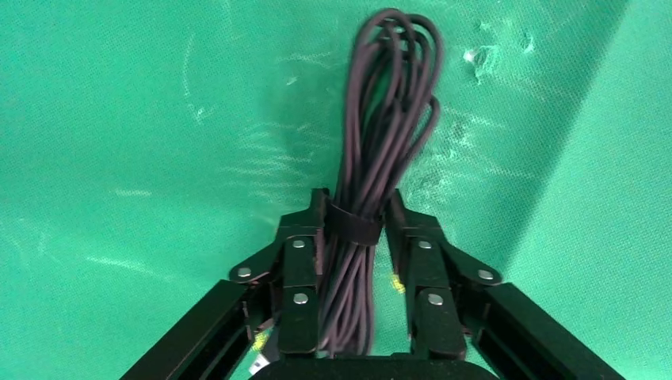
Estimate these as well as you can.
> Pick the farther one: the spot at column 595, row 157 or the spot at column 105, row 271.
the spot at column 105, row 271
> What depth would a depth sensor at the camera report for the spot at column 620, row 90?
about 5.8 inches
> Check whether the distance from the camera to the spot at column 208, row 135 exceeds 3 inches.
yes
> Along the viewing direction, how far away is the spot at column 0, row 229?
about 7.3 inches
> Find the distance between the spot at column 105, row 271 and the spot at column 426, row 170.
about 7.0 inches
